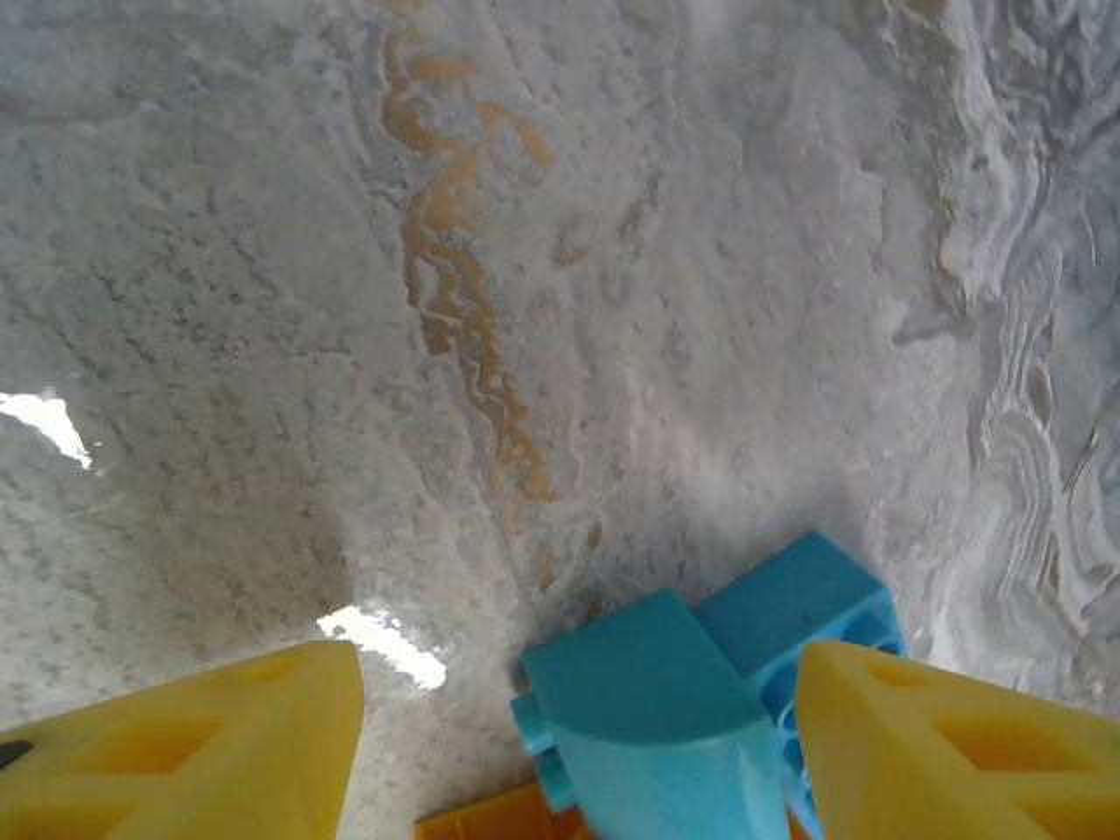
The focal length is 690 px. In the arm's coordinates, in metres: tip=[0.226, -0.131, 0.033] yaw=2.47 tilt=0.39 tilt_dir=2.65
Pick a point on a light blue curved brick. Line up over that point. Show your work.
Light blue curved brick: pixel (648, 727)
Where the gripper would land: (528, 591)
Error right in the picture ~ 0.009 m
Error up in the picture ~ -0.010 m
Picture right, in the arm's axes = (cos(yaw), sin(yaw)) = (cos(2.47), sin(2.47)) = (-0.783, 0.622)
Picture up, in the arm's axes = (-sin(yaw), cos(yaw)) = (-0.622, -0.783)
Move = error right * picture right + error up * picture up = 0.009 * (-0.783, 0.622) + (-0.010) * (-0.622, -0.783) = (-0.001, 0.013) m
Target = tip + move = (0.226, -0.131) + (-0.001, 0.013) = (0.225, -0.118) m
Distance to move = sqrt((-0.001)**2 + 0.013**2) = 0.013 m
Lined up before moving (within 0.02 m)? 0.013 < 0.02, so yes
